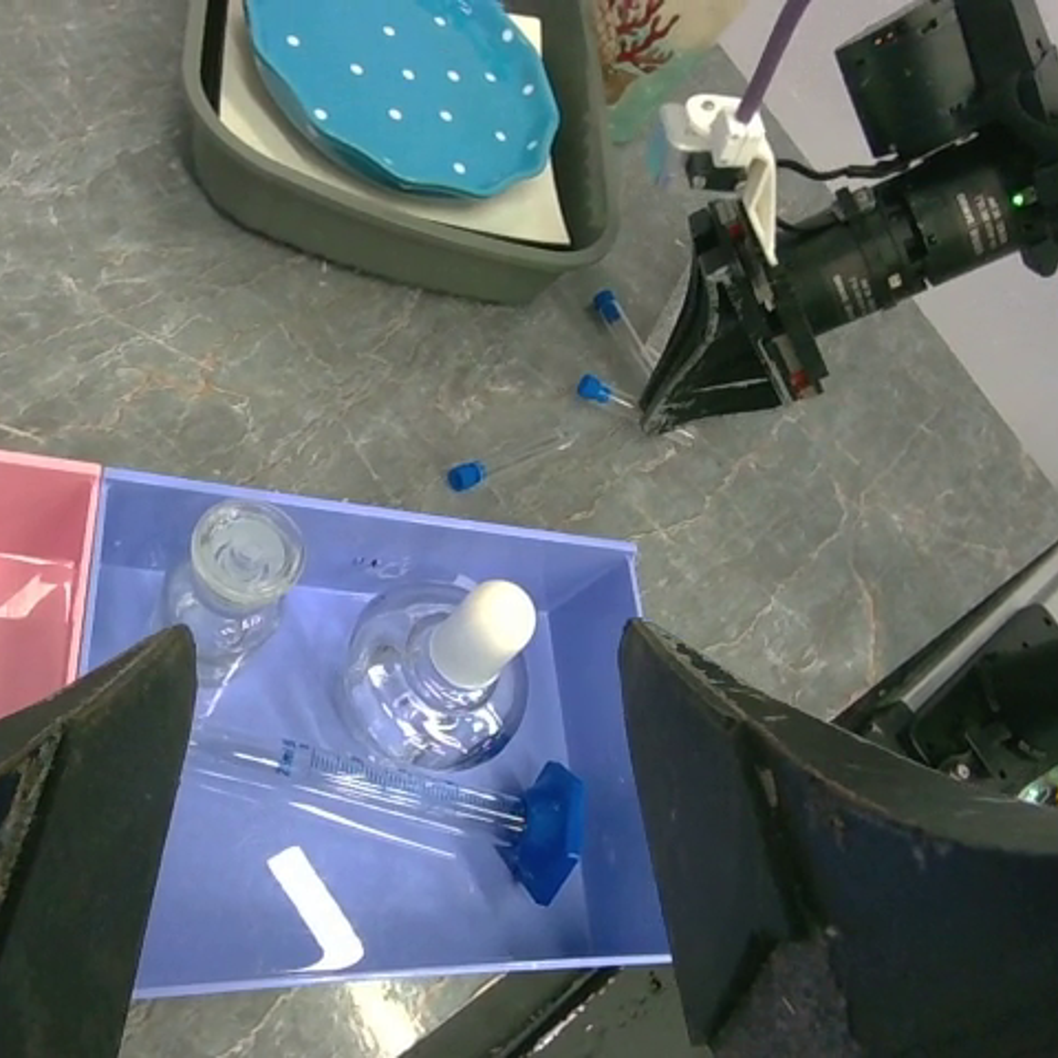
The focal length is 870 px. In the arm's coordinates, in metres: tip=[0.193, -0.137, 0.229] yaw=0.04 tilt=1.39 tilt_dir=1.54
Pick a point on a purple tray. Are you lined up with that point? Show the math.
Purple tray: at (446, 926)
Where the gripper would land if it went straight down: (200, 838)
Gap right in the picture ≈ 0.102 m
Gap up in the picture ≈ -0.028 m
Picture right, in the arm's axes = (cos(yaw), sin(yaw)) = (cos(0.04), sin(0.04)) = (0.999, 0.040)
Picture up, in the arm's axes = (-sin(yaw), cos(yaw)) = (-0.040, 0.999)
Move = gap right × picture right + gap up × picture up = 0.102 × (0.999, 0.040) + (-0.028) × (-0.040, 0.999) = (0.103, -0.024) m
New position = tip + move = (0.193, -0.137) + (0.103, -0.024) = (0.296, -0.161) m
Length of the move = √(0.103² + (-0.024)²) = 0.106 m
Lined up (within 0.02 m)? 0.106 ≥ 0.02, so no
